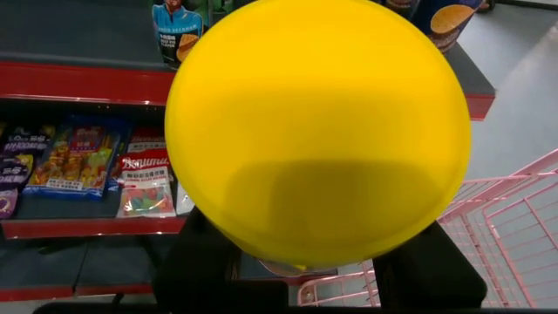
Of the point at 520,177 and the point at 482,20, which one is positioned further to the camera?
the point at 482,20

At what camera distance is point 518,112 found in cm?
190.4

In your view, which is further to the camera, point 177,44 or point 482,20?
point 482,20

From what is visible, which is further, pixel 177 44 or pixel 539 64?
pixel 539 64

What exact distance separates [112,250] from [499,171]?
1.92 m

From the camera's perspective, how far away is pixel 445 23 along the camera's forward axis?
36.4 centimetres

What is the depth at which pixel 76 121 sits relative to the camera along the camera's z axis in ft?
2.41

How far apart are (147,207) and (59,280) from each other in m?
0.54

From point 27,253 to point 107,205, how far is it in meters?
0.55

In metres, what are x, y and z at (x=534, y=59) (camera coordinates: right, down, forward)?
(1.987, -0.771, 2.268)

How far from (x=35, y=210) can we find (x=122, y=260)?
15.51 inches

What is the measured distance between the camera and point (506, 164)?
166.1cm

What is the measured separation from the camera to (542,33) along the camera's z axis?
2501 mm

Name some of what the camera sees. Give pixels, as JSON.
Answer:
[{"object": "yellow lid", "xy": [318, 131]}, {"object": "pink cart", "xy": [514, 218]}]

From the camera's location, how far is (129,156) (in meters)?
0.70

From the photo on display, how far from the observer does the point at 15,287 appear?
0.89m

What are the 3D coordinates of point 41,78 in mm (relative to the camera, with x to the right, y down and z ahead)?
(-267, -89, 322)

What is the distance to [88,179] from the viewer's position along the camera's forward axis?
2.165ft
